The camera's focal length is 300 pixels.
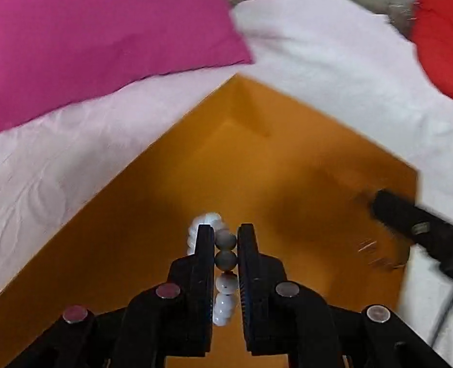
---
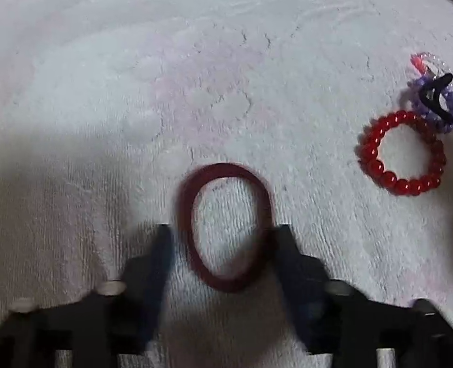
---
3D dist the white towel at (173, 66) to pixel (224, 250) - 115 mm
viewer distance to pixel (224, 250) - 125 mm
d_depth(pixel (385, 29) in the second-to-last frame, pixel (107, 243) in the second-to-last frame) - 283 mm
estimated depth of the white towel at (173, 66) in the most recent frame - 172 mm
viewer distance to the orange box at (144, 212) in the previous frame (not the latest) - 229 mm
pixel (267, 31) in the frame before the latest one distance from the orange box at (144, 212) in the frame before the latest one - 398 mm
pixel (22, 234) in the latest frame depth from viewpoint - 119 mm
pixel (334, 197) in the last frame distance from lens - 140 mm
